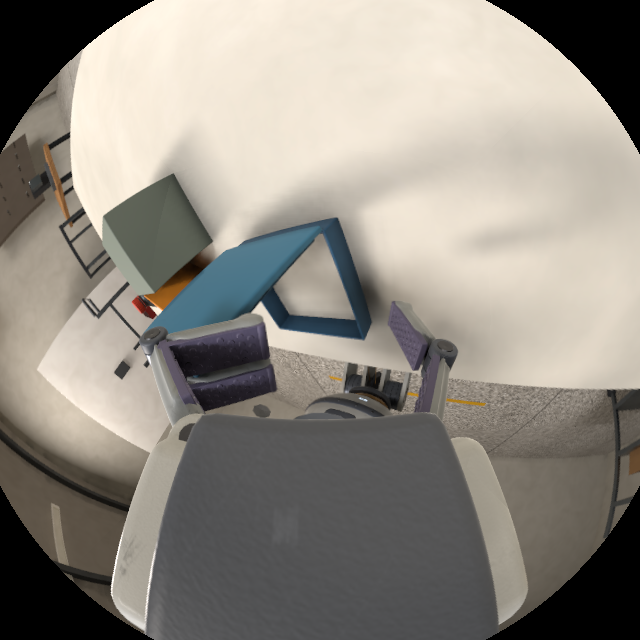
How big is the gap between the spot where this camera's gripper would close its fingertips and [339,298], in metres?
0.14

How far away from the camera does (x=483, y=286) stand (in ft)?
0.52

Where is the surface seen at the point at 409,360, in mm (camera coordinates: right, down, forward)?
(49, 22, 110)

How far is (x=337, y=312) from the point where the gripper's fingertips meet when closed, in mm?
156

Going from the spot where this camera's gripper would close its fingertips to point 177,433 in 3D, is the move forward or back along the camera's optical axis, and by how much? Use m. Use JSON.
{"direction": "back", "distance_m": 0.093}

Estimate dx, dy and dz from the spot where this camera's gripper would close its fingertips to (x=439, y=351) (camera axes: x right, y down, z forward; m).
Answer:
(0.057, 0.015, -0.044)

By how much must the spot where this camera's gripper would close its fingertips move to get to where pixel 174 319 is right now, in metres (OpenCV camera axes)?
(-0.112, 0.000, 0.011)

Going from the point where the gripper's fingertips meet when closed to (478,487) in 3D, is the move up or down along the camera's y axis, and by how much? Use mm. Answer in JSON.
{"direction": "down", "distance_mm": 34}

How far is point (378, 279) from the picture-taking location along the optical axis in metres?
0.22

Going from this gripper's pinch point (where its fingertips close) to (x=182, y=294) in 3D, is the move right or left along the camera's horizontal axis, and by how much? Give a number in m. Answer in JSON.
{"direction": "left", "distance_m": 0.134}

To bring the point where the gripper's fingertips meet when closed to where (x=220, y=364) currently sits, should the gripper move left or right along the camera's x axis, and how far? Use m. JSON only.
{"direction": "left", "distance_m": 0.041}

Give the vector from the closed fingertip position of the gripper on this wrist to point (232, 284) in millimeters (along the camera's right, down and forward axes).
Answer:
(-58, -24, 6)

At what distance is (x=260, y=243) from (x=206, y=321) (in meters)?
0.10

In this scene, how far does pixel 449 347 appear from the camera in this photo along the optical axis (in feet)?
0.30

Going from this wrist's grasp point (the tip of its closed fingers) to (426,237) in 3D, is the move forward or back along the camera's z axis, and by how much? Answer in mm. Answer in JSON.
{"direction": "forward", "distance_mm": 25}

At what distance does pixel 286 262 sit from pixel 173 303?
0.13 metres

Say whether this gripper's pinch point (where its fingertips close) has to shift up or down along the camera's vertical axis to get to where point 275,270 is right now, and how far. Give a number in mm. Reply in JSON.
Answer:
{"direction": "up", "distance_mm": 30}

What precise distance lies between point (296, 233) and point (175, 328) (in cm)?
11.9

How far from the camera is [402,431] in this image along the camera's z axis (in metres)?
0.02

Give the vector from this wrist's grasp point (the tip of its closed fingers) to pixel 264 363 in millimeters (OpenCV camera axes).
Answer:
(-25, 21, -31)
